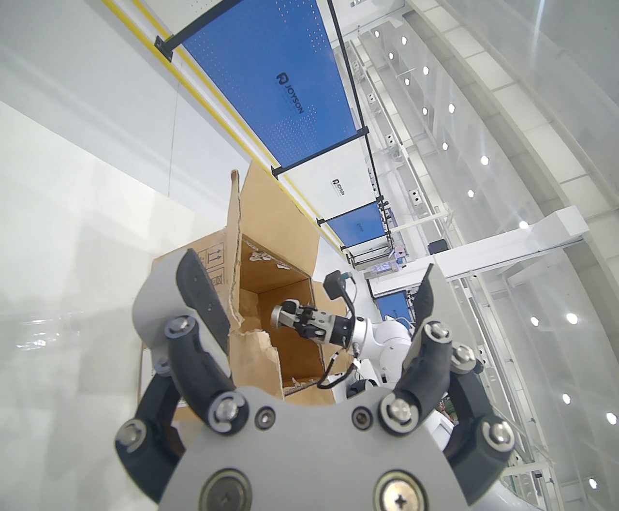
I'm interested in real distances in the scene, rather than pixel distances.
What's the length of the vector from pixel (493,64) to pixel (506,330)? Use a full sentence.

The segment joining pixel (493,64) and pixel (506,330) has a length of 7.94 metres.

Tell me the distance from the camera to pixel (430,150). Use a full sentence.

The distance between the lens and pixel (430,150) is 8.04 metres.

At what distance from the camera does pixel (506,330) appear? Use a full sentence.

Seen from the camera, pixel (506,330) lies at a depth of 6.75 metres.

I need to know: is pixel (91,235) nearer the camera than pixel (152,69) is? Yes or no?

Yes

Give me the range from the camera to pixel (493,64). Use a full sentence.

From the look of it, pixel (493,64) is 6.18 metres from the camera.

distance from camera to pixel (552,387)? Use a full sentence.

Relative to the camera, pixel (552,387) sits at a depth of 5.89 metres.

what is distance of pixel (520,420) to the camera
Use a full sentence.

Along the camera's viewing axis, pixel (520,420) is 6.10 metres out.

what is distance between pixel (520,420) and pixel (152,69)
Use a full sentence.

Going straight from pixel (520,420) to pixel (152,69) covers 10.30 metres.

